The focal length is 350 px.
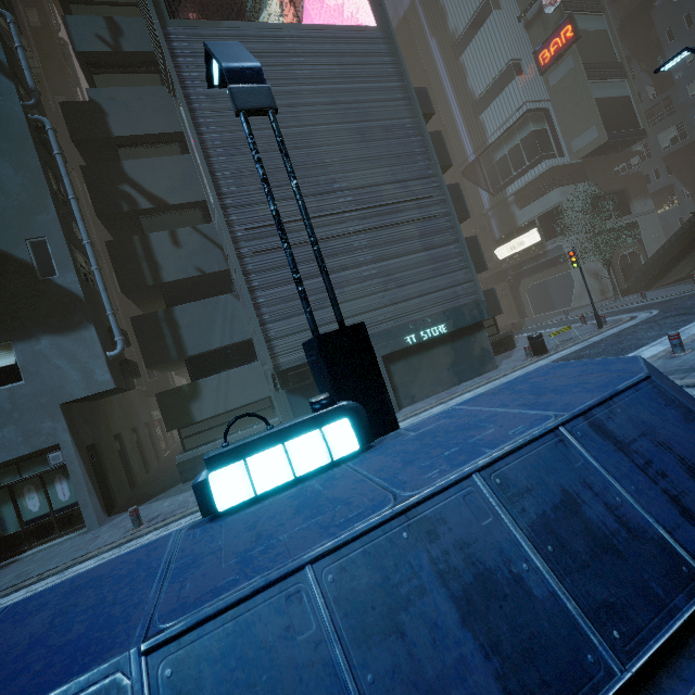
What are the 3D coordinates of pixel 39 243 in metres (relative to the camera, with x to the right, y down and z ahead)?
(-9.88, -3.33, 11.15)

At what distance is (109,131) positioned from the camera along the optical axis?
44.1 ft

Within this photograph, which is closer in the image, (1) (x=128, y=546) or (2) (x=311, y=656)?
(2) (x=311, y=656)

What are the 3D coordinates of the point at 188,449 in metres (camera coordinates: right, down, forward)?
(-6.14, 3.92, 13.41)

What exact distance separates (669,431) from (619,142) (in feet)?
126

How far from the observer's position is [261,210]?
12.0 metres

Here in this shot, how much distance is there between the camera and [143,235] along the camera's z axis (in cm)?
1344

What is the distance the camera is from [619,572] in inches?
61.9

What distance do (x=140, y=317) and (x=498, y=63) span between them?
36.2 meters

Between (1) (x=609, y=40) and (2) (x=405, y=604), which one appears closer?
(2) (x=405, y=604)

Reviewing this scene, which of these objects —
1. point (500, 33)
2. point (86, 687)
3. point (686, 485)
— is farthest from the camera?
point (500, 33)

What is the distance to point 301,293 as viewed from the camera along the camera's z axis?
3.71 metres

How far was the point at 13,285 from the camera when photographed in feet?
35.0

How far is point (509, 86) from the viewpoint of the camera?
99.0ft

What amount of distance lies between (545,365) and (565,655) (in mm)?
2744

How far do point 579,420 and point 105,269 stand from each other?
26.1 metres

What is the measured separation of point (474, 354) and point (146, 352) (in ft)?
42.3

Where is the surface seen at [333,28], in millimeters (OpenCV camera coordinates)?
(-540, -12690, 13836)

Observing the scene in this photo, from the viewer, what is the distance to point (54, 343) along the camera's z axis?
35.6ft

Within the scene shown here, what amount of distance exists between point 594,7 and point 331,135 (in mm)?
33939

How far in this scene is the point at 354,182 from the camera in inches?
524

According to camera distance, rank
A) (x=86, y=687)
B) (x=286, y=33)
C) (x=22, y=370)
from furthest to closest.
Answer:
(x=286, y=33) > (x=22, y=370) > (x=86, y=687)

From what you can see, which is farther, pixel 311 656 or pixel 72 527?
pixel 72 527
